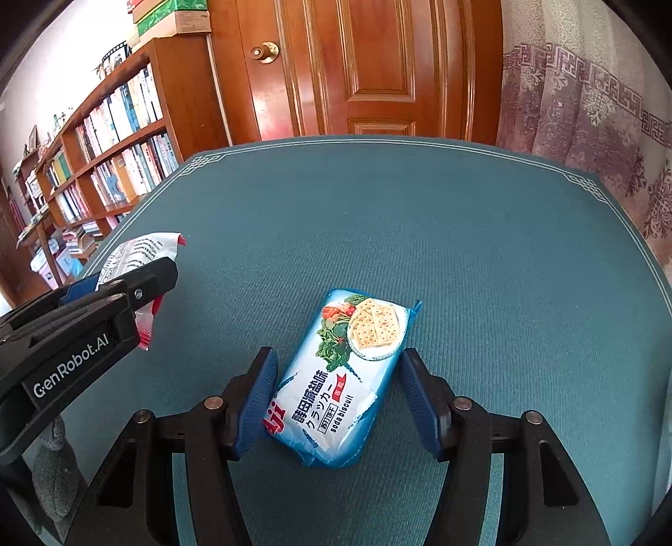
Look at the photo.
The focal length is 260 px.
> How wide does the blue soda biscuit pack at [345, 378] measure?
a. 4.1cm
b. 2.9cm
a
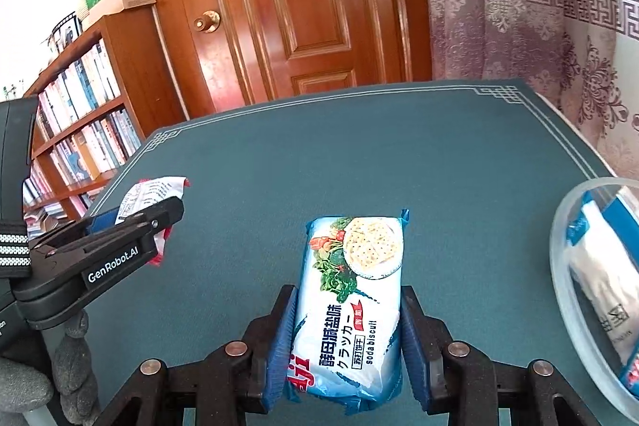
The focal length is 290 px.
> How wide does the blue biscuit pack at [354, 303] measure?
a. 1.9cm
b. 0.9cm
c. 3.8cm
c
